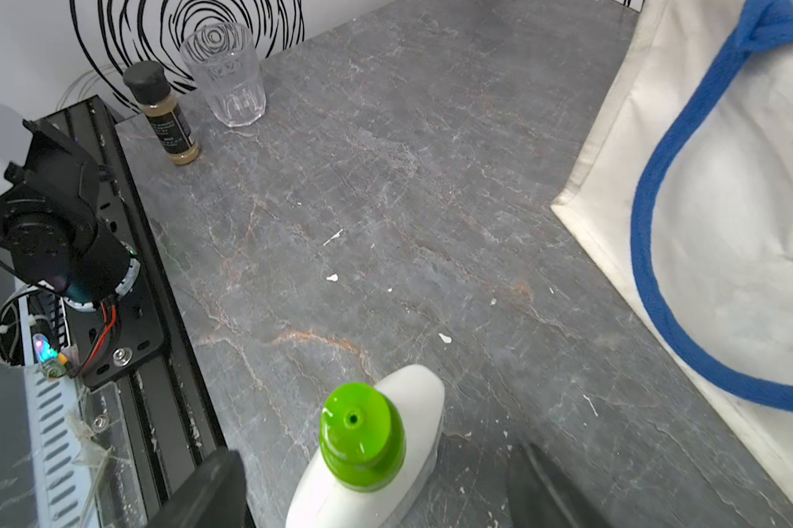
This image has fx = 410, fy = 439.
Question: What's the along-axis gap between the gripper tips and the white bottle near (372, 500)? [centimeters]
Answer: 3.3 cm

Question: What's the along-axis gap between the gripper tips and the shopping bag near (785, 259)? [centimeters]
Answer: 12.1 cm

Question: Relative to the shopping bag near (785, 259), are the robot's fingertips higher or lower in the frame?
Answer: Lower

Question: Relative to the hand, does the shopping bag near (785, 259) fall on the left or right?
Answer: Right

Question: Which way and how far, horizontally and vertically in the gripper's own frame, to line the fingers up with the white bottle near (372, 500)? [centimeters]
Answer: 0.2 cm to the left and 6.6 cm down

